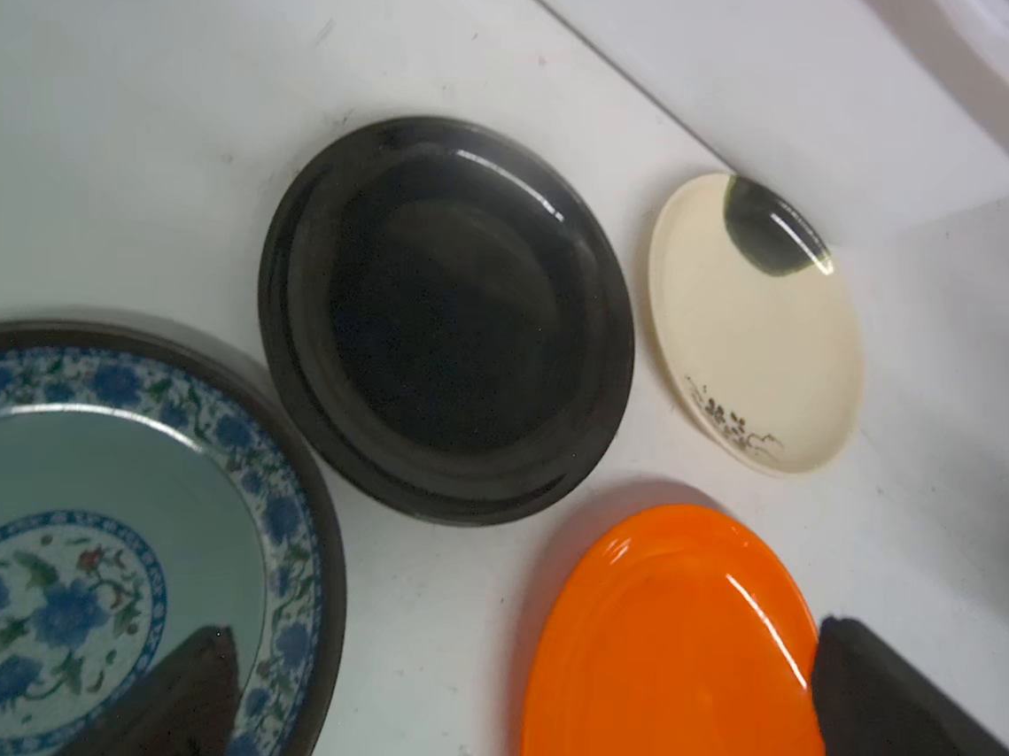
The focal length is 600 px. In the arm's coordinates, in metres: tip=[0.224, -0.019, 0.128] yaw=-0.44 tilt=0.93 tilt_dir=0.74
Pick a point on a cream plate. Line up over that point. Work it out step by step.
Cream plate: at (751, 308)
Spot straight below the gripper: (357, 614)
Gap right in the picture ≈ 0.198 m
Gap up in the picture ≈ 0.134 m
Picture right, in the arm's axes = (cos(yaw), sin(yaw)) = (cos(-0.44), sin(-0.44)) = (0.905, -0.426)
Picture up, in the arm's axes = (-sin(yaw), cos(yaw)) = (0.426, 0.905)
Move = gap right × picture right + gap up × picture up = 0.198 × (0.905, -0.426) + 0.134 × (0.426, 0.905) = (0.236, 0.037) m
Goal = tip + move = (0.224, -0.019) + (0.236, 0.037) = (0.460, 0.018) m
Length of the move = √(0.236² + 0.037²) = 0.239 m
Lined up already (within 0.02 m)? 0.239 ≥ 0.02, so no
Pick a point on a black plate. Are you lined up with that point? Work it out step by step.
Black plate: at (445, 300)
Spot straight below the gripper: (357, 614)
Gap right in the picture ≈ 0.023 m
Gap up in the picture ≈ 0.105 m
Picture right, in the arm's axes = (cos(yaw), sin(yaw)) = (cos(-0.44), sin(-0.44)) = (0.905, -0.426)
Picture up, in the arm's axes = (-sin(yaw), cos(yaw)) = (0.426, 0.905)
Move = gap right × picture right + gap up × picture up = 0.023 × (0.905, -0.426) + 0.105 × (0.426, 0.905) = (0.066, 0.085) m
Goal = tip + move = (0.224, -0.019) + (0.066, 0.085) = (0.290, 0.066) m
Length of the move = √(0.066² + 0.085²) = 0.108 m
Lined up (within 0.02 m)? 0.108 ≥ 0.02, so no
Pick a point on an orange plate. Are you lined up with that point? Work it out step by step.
Orange plate: at (669, 751)
Spot straight below the gripper: (357, 614)
Gap right in the picture ≈ 0.124 m
Gap up in the picture ≈ -0.050 m
Picture right, in the arm's axes = (cos(yaw), sin(yaw)) = (cos(-0.44), sin(-0.44)) = (0.905, -0.426)
Picture up, in the arm's axes = (-sin(yaw), cos(yaw)) = (0.426, 0.905)
Move = gap right × picture right + gap up × picture up = 0.124 × (0.905, -0.426) + (-0.050) × (0.426, 0.905) = (0.091, -0.098) m
Goal = tip + move = (0.224, -0.019) + (0.091, -0.098) = (0.315, -0.117) m
Length of the move = √(0.091² + (-0.098)²) = 0.134 m
Lined up (within 0.02 m)? 0.134 ≥ 0.02, so no
